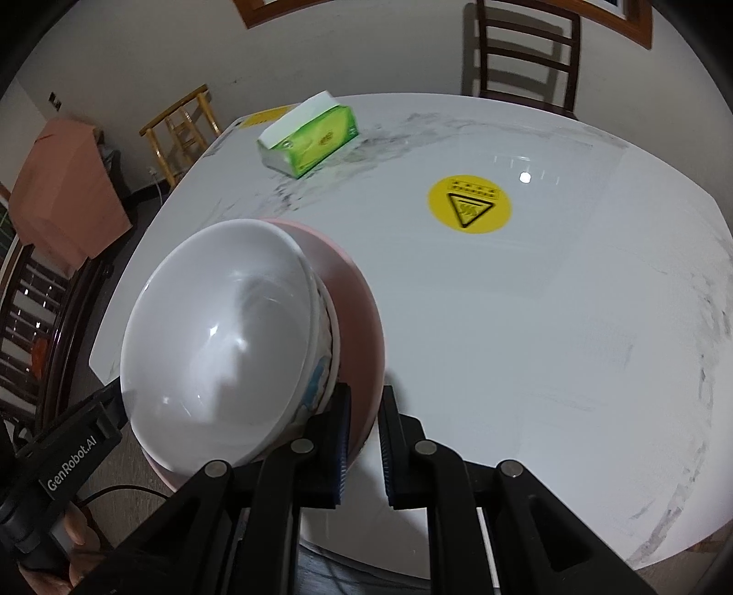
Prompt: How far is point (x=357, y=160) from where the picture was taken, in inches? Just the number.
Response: 14.1

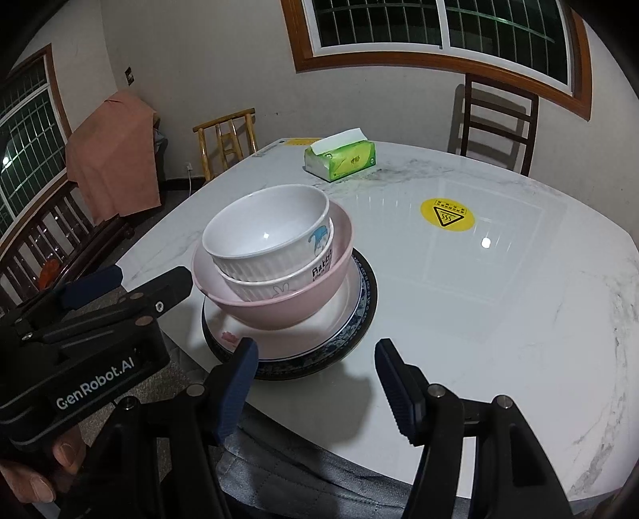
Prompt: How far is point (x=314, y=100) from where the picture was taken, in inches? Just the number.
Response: 42.5

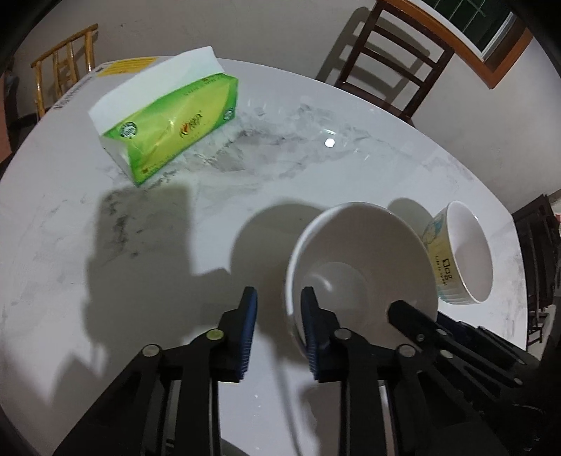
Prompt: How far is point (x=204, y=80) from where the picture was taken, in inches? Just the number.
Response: 5.9

